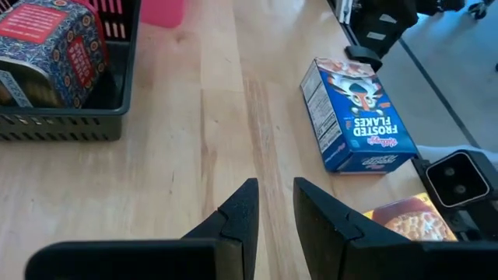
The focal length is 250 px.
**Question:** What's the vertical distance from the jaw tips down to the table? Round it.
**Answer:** 4 inches

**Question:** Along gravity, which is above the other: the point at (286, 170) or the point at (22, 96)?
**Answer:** the point at (22, 96)

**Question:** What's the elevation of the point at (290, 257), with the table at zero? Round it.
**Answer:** 0 inches

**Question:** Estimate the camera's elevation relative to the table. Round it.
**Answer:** 7 inches

